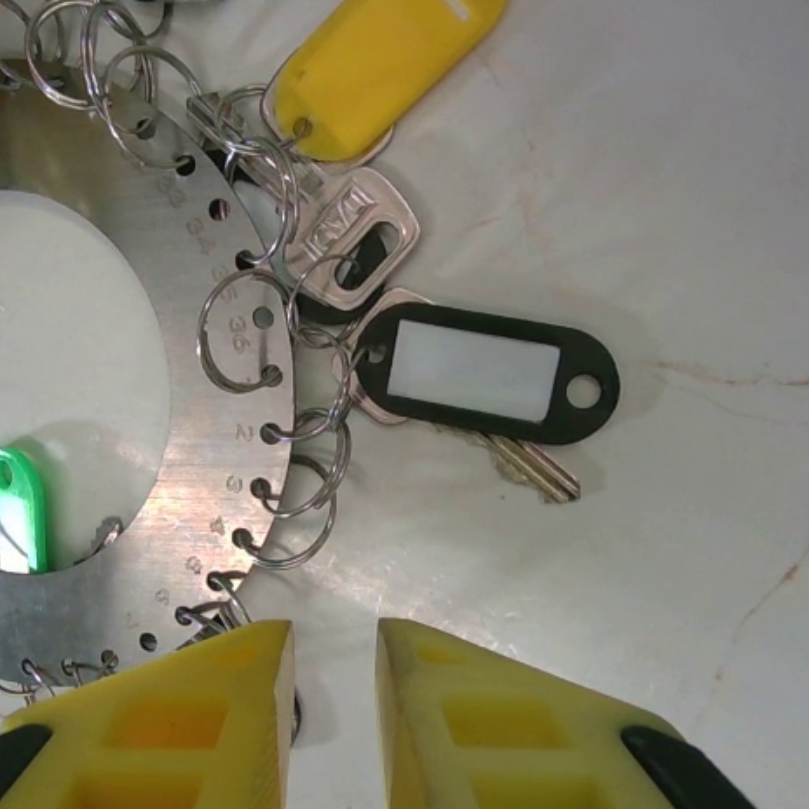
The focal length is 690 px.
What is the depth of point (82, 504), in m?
0.157
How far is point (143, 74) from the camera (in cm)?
13.7
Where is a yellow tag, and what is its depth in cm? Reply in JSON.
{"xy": [389, 44], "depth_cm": 12.1}
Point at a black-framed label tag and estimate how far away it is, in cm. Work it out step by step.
Position in the image: (487, 373)
Edges: (357, 352), (617, 396)
Size in the image = sqrt((617 - 357)**2 + (396 - 352)**2) = 264 px
True size ~ 4.8 cm
Depth = focal length * true size / size in the image = 690 * 4.8 / 264 = 12.5 cm
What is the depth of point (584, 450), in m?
0.127
